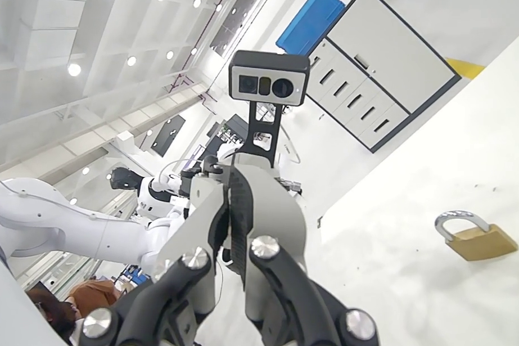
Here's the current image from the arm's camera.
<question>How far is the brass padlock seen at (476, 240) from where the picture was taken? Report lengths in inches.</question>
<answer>8.9 in</answer>
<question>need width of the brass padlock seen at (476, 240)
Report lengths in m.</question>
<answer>0.064 m</answer>
